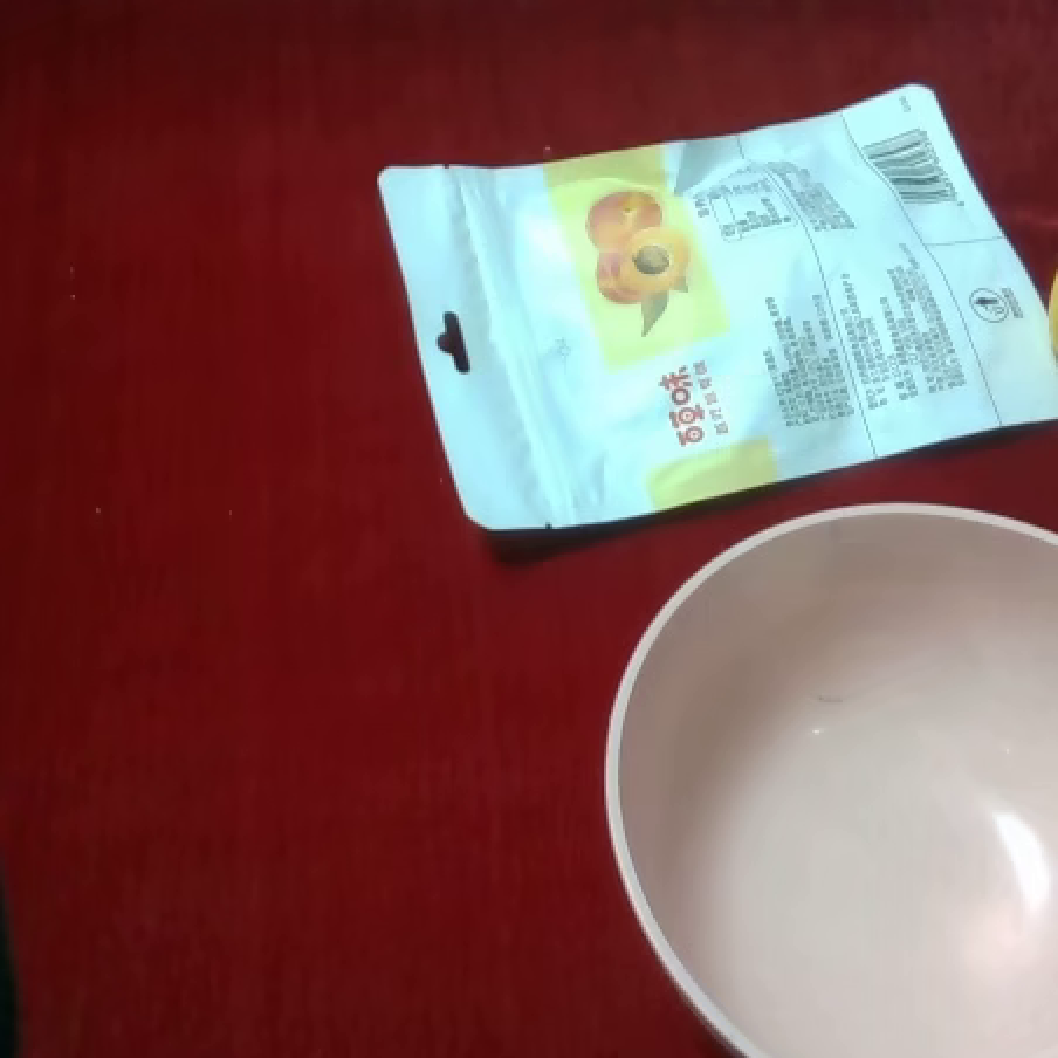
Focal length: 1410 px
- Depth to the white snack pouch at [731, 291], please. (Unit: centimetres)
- Estimated at 44.7 centimetres.
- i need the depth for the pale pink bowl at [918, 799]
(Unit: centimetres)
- The pale pink bowl at [918, 799] sits about 37.4 centimetres away.
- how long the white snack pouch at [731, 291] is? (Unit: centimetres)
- close to 20.1 centimetres
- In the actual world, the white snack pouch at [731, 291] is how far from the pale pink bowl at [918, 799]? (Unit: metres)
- Best guess: 0.170 metres.
